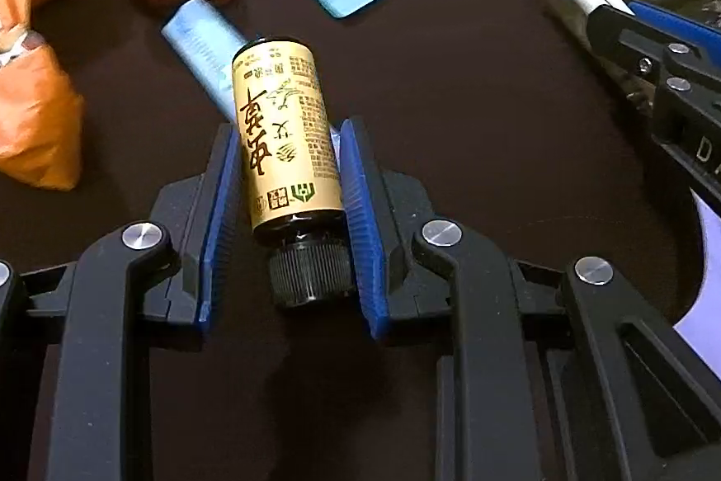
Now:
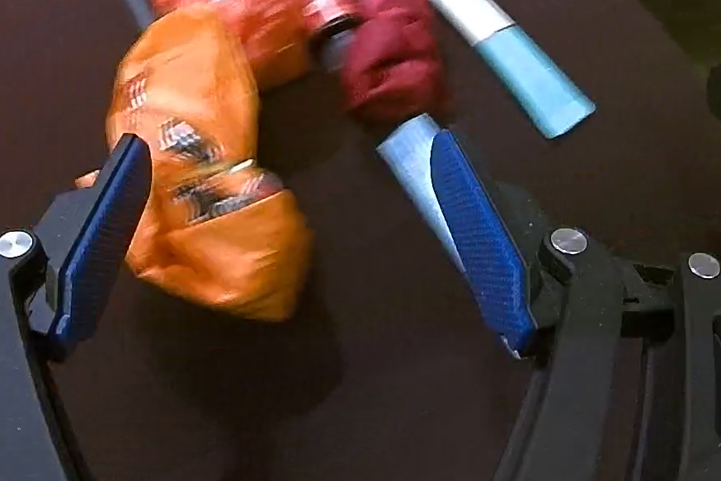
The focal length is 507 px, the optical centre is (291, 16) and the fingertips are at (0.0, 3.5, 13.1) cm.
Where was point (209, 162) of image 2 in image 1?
out of view
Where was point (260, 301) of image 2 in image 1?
[34, 156]
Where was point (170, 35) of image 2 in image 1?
out of view
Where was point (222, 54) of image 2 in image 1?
out of view
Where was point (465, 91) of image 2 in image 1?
out of view
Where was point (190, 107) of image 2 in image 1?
out of view
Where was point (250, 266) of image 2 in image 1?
[19, 117]
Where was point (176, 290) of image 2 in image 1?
out of view
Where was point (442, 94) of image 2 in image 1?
out of view
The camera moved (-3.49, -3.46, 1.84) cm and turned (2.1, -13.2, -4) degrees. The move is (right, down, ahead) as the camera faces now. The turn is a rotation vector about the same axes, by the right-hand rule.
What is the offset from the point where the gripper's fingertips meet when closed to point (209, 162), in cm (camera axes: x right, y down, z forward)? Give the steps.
Match in image 1: out of view, so can't triangulate
Depth by eye ≈ 12.8 cm
Right of the camera ≈ -2.2 cm
Down from the camera ≈ 3.9 cm
From the fingertips = (right, down, depth) - fingertips = (-2.2, 3.9, 12.8) - (0.0, 3.5, 13.1) = (-2.2, 0.4, -0.3) cm
Between the fingers? maybe
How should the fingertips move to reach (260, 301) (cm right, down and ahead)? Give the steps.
Match in image 1: (34, 156)
Lens distortion: too large to triangulate
Depth by eye ≈ 11.3 cm
Right of the camera ≈ -0.8 cm
Down from the camera ≈ 7.2 cm
From the fingertips = (right, down, depth) - fingertips = (-0.8, 7.2, 11.3) - (0.0, 3.5, 13.1) = (-0.8, 3.7, -1.8) cm
Between the fingers? no
